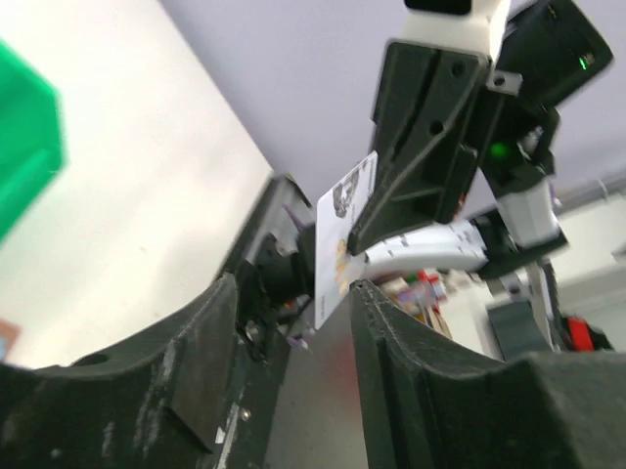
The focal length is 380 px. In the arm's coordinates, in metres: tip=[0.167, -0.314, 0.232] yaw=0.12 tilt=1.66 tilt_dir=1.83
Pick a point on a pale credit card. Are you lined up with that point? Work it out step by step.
Pale credit card: at (342, 204)
Where the gripper would land if lowered straight down: (1, 421)
Error right in the image ≈ 0.002 m
Error up in the image ≈ 0.040 m
Image right, in the arm's axes = (cos(yaw), sin(yaw)) = (cos(0.12), sin(0.12)) = (0.993, 0.120)
Image up, in the arm's axes = (-sin(yaw), cos(yaw)) = (-0.120, 0.993)
Move = error right × image right + error up × image up = 0.002 × (0.993, 0.120) + 0.040 × (-0.120, 0.993) = (-0.003, 0.040) m
Target = tip + move = (0.167, -0.314) + (-0.003, 0.040) = (0.164, -0.274) m
Distance to move = √((-0.003)² + 0.040²) = 0.040 m
Lined up (within 0.02 m)? 0.040 ≥ 0.02, so no
